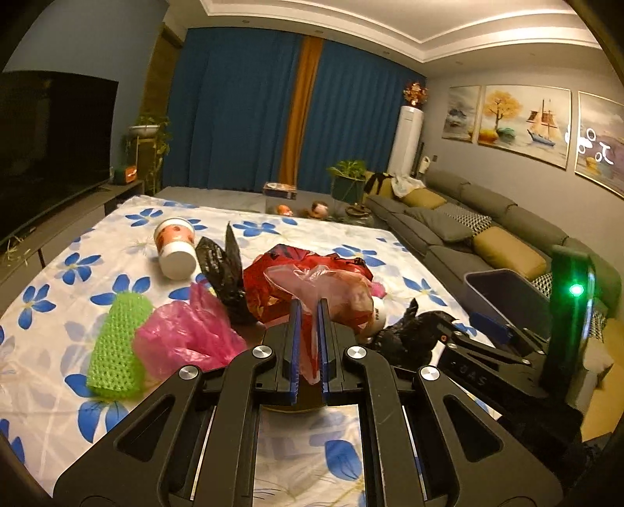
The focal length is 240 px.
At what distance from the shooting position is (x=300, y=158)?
315.8 centimetres

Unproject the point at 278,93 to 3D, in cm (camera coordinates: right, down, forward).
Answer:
(-41.5, -206.9, 266.7)

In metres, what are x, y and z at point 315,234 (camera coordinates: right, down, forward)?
(0.015, -0.034, 0.563)

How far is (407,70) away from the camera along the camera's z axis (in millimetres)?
2661

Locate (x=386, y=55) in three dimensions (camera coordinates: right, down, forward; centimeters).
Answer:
(111.0, -277.4, 242.7)

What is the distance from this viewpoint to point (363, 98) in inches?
111.99

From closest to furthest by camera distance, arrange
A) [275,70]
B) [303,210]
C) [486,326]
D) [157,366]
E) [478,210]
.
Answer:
[157,366], [486,326], [303,210], [478,210], [275,70]

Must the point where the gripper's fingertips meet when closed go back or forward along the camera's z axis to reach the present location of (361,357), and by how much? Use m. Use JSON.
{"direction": "back", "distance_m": 0.058}

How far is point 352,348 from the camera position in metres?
0.08

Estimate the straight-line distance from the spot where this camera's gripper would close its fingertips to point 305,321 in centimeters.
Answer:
1.4

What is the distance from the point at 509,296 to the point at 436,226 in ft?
4.75

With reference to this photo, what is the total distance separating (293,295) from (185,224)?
0.29 m

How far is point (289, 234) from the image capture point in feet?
1.75

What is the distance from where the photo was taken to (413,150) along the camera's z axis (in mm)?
2951

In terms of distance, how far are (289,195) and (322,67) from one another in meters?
2.27

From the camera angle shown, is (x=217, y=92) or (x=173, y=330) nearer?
(x=173, y=330)

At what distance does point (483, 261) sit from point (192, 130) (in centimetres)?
360.9

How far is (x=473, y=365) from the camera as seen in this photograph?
0.342 ft

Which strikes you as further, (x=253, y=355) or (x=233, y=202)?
(x=233, y=202)

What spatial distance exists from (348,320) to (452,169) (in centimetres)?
312.3

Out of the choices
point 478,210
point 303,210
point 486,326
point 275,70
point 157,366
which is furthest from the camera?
point 275,70

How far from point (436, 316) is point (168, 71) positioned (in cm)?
359.2

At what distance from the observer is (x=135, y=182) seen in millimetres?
1568

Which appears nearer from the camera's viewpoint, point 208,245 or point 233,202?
point 208,245

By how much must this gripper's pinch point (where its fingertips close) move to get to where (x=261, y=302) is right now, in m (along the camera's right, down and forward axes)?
(-0.028, -0.003, 0.004)

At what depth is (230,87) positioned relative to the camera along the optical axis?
2.51m

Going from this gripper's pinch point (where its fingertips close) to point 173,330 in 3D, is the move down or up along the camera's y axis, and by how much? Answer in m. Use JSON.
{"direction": "down", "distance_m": 0.025}
